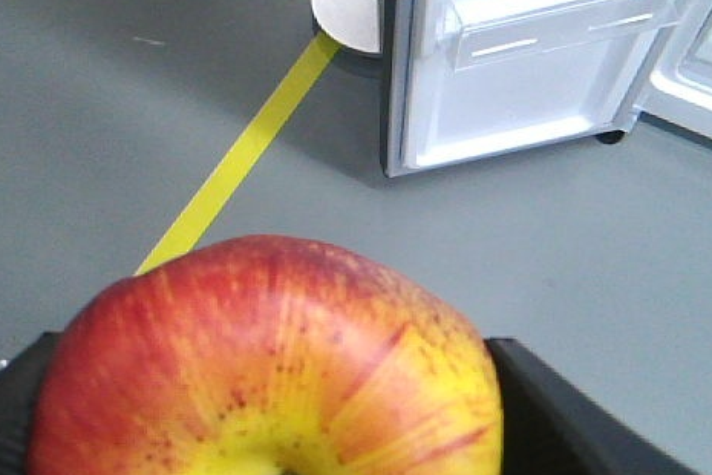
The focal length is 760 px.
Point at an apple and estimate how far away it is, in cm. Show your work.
Position in the image: (265, 417)
Opposite edges: (34, 414), (501, 414)
Size in the image = 501 - 34 = 467 px
Actual size ~ 6.0 cm
Depth = focal length * actual size / size in the image = 760 * 6.0 / 467 = 9.8 cm
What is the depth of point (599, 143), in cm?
124.7
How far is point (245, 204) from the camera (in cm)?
126.5
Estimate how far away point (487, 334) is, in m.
1.111
